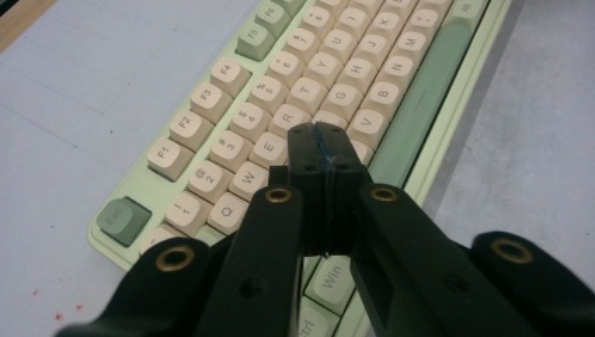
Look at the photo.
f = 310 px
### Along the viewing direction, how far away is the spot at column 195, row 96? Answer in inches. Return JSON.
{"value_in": 6.5}

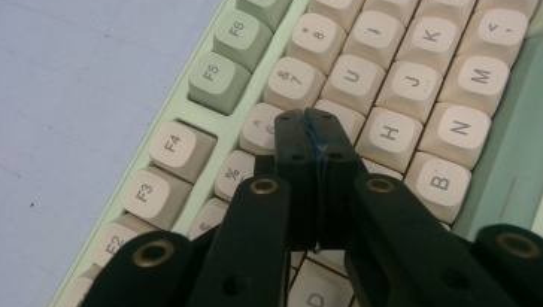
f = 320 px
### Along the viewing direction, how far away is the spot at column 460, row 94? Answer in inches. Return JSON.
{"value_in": 4.0}

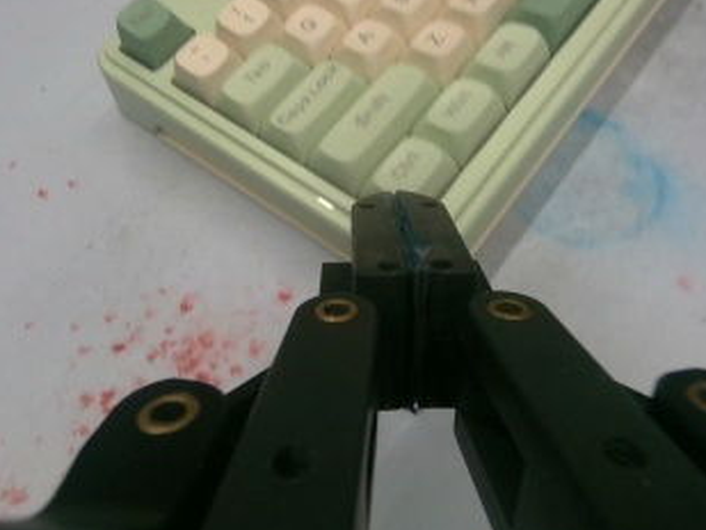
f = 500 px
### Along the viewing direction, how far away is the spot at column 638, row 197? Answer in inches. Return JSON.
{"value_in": 5.6}

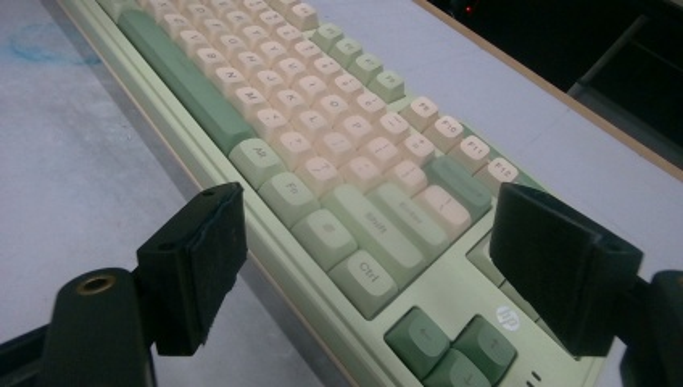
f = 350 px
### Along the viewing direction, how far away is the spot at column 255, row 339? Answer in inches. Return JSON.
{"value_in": 5.2}

